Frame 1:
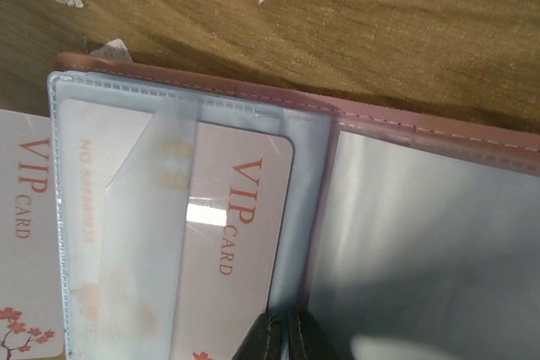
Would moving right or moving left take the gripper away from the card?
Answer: right
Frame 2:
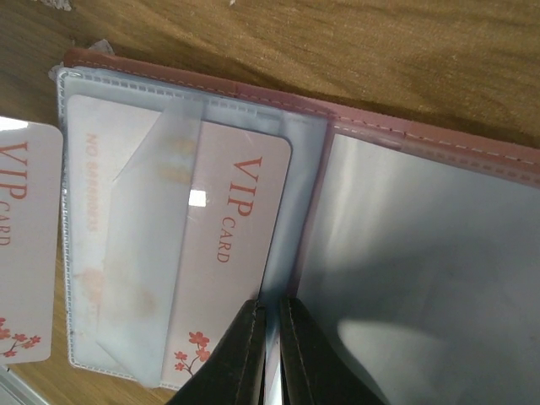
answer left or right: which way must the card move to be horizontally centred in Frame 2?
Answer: right
